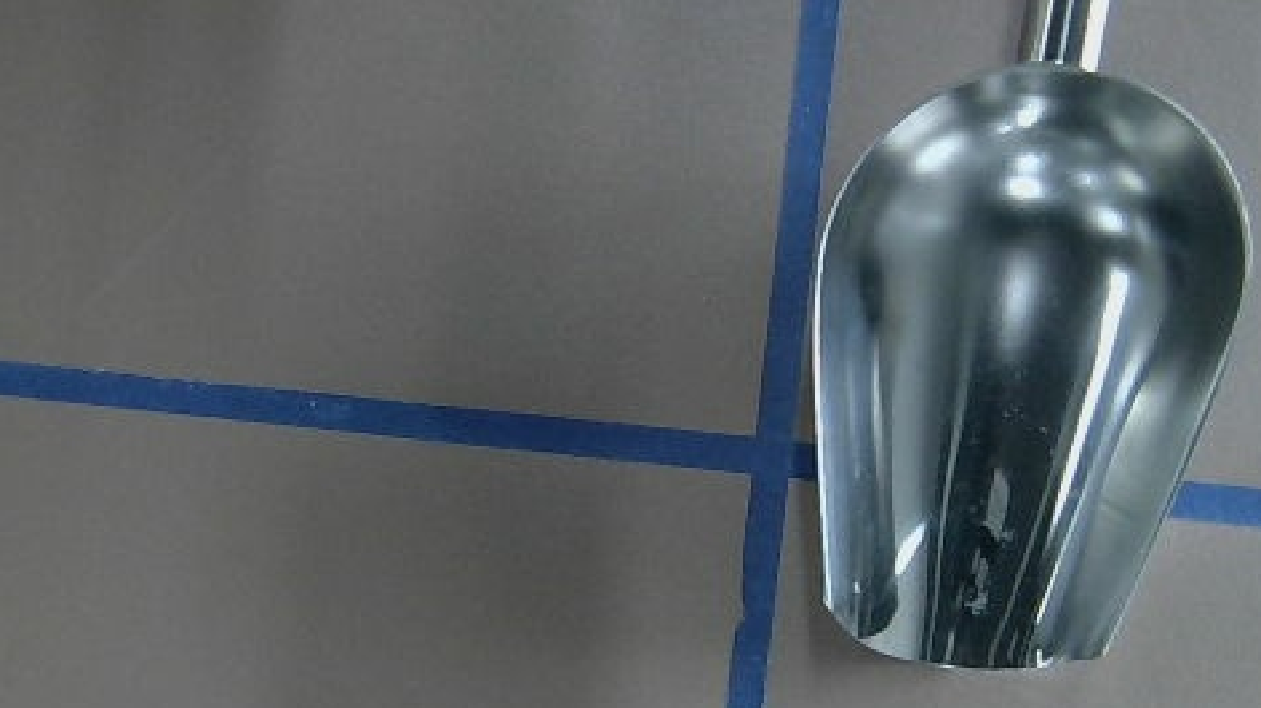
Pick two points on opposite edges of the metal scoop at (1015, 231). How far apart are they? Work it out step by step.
Real span ~ 9.4 cm
Opposite edges: (846, 185), (1243, 293)
Apparent span = sqrt((1243 - 846)**2 + (293 - 185)**2) = 411 px
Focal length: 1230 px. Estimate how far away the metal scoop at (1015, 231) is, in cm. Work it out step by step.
Depth = focal length * real span / apparent span = 1230 * 9.4 / 411 = 28.1 cm
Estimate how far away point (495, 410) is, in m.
0.340
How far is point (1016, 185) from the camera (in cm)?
29.2
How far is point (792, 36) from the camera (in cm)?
33.7
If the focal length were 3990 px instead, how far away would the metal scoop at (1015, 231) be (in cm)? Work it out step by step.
Depth = focal length * real span / apparent span = 3990 * 9.4 / 411 = 91.3 cm
